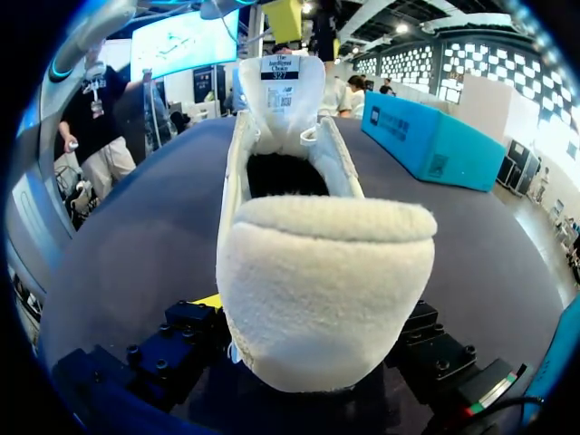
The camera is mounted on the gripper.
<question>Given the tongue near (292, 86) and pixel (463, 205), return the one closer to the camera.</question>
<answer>The tongue near (292, 86).</answer>
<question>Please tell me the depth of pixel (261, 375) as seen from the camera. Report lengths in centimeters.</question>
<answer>5.6 centimeters.</answer>
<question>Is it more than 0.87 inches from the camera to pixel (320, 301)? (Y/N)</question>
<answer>Y.</answer>
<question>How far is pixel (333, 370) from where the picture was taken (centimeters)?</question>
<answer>5.1 centimeters.</answer>
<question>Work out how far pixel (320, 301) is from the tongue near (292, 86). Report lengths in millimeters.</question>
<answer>164 millimeters.</answer>
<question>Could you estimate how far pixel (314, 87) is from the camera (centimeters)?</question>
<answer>13.3 centimeters.</answer>
